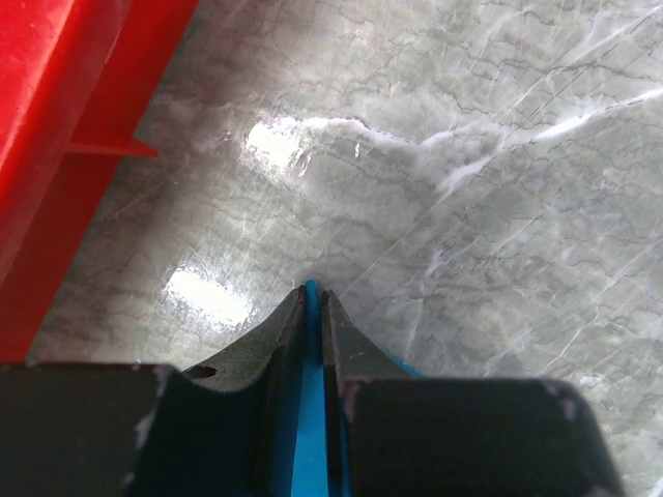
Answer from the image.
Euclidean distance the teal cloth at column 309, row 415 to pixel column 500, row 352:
3 in
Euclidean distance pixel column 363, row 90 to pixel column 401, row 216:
2 in
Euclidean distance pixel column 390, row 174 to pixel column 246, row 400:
4 in
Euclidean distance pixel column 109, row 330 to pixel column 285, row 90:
4 in
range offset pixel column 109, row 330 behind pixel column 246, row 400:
4 in
